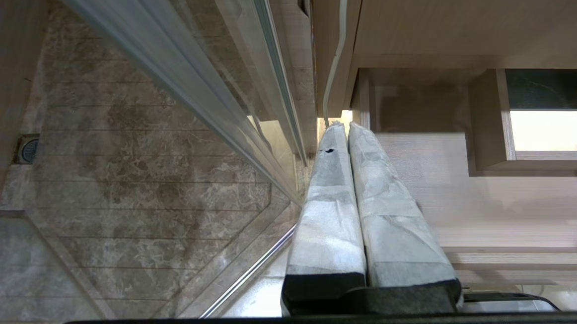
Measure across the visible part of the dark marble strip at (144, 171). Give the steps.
Physical size ≈ 6.5 cm
Endpoints: (144, 156), (144, 181)
Size in the image = 181 − 156 = 25 px
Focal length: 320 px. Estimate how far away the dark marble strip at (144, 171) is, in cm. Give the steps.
Depth = focal length × physical size / size in the image = 320 × 6.5 / 25 = 83.2 cm
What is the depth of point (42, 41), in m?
0.91
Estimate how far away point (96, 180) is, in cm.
81.8
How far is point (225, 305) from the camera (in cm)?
75.2
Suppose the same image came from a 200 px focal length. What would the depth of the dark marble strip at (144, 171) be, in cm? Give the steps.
Depth = focal length × physical size / size in the image = 200 × 6.5 / 25 = 52.0 cm
